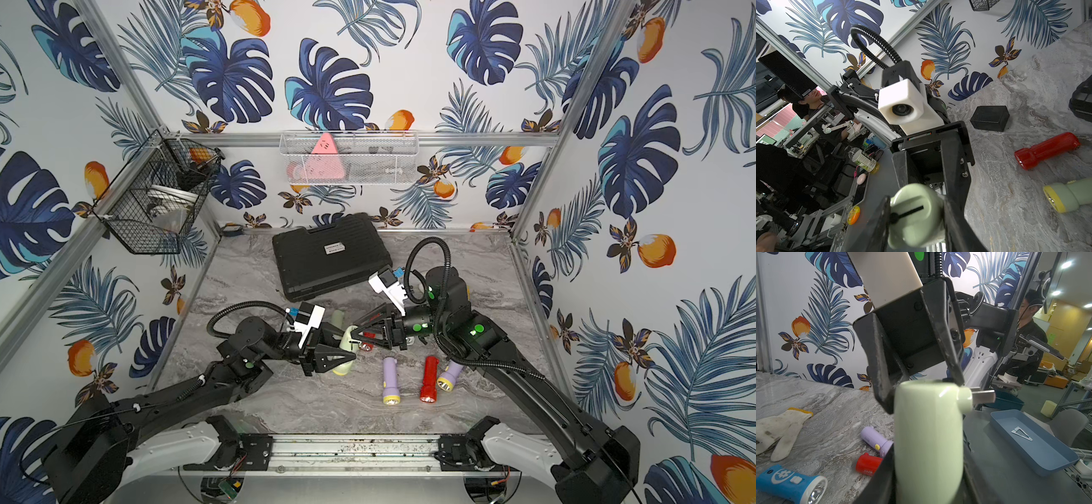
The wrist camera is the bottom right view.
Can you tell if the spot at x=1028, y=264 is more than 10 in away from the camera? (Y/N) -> Y.
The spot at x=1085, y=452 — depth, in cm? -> About 56.8 cm.
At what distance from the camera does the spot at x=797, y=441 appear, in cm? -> About 38.8 cm.
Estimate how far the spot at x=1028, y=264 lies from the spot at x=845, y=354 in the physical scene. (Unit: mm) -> About 859 mm.
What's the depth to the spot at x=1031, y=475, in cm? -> About 44.7 cm.
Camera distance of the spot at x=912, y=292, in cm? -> About 11.7 cm.
